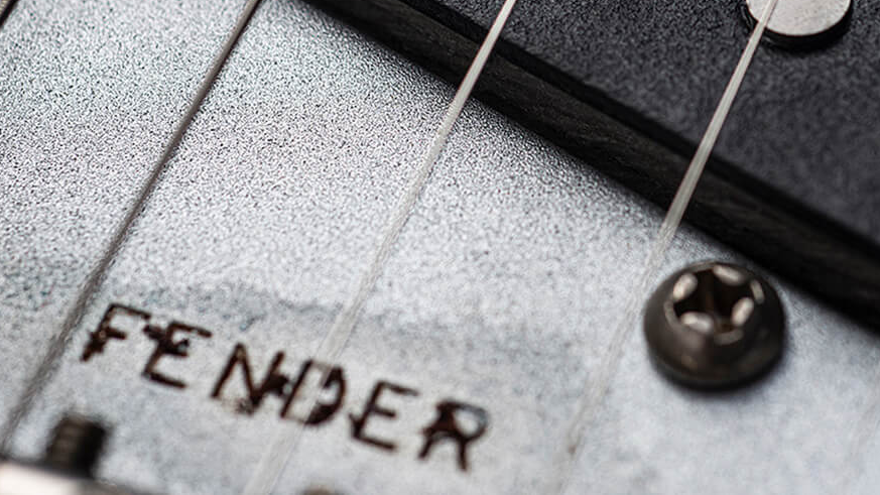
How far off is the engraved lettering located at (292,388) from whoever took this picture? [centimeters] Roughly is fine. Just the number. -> 11
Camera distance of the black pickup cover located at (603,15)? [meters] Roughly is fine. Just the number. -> 0.12
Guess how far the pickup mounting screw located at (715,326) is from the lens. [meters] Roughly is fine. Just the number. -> 0.11
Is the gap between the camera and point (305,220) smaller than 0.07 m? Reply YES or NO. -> NO
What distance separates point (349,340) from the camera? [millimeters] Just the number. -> 112
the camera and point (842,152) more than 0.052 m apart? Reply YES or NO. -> YES
